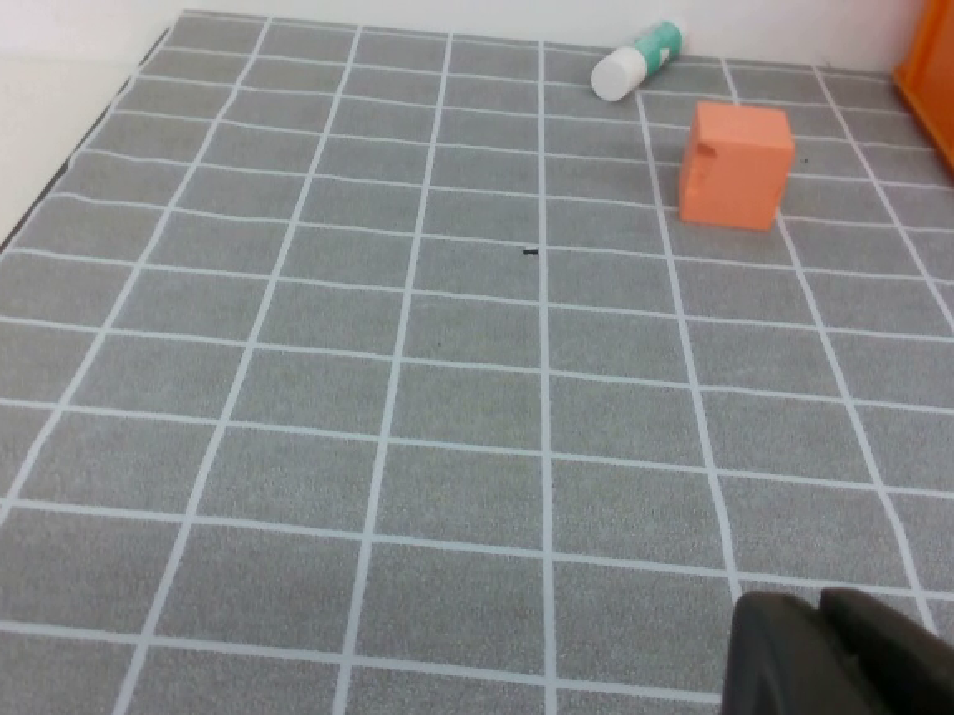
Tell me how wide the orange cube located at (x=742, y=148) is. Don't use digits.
Four centimetres
